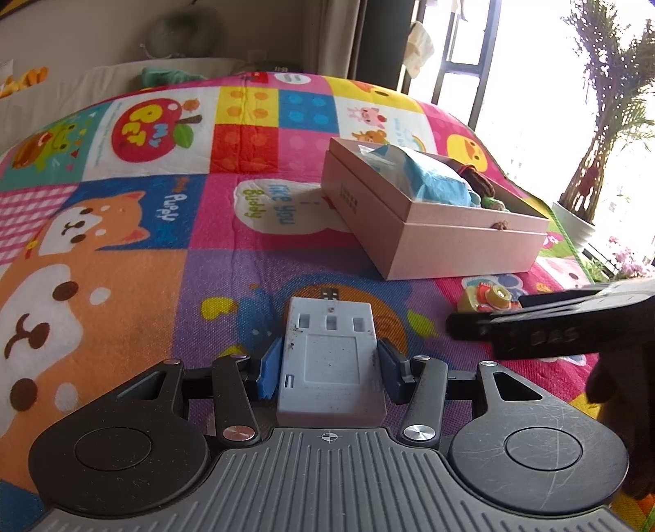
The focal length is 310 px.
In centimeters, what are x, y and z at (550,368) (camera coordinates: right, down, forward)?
(16.7, 7.3, 17.7)

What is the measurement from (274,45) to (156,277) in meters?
1.284

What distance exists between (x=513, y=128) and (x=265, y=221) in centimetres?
261.4

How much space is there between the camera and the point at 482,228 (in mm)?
231

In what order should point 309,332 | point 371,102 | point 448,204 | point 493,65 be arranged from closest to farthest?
point 309,332 < point 448,204 < point 371,102 < point 493,65

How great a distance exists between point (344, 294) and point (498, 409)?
0.505 feet

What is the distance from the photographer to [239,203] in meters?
0.308

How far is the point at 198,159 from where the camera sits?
1.233ft

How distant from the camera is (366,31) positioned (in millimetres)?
796

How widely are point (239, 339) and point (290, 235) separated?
0.125 m

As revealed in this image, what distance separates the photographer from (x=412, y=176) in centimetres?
22.1

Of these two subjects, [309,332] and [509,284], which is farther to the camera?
[509,284]

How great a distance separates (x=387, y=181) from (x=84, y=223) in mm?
285

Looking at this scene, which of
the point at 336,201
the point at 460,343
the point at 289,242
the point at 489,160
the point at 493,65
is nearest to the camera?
the point at 460,343

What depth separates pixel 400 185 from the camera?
22.6 cm

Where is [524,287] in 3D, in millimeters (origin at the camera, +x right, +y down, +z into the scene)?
(199, 18, 265)

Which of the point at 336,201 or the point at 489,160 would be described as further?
the point at 489,160

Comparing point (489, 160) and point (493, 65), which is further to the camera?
point (493, 65)

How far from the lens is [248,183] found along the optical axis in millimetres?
354

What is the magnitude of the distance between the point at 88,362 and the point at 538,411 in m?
0.195

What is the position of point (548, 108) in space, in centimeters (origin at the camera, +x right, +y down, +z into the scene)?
(167.9, -123.8, 163.1)

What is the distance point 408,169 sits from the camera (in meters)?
0.227

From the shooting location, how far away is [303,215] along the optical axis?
0.305 meters
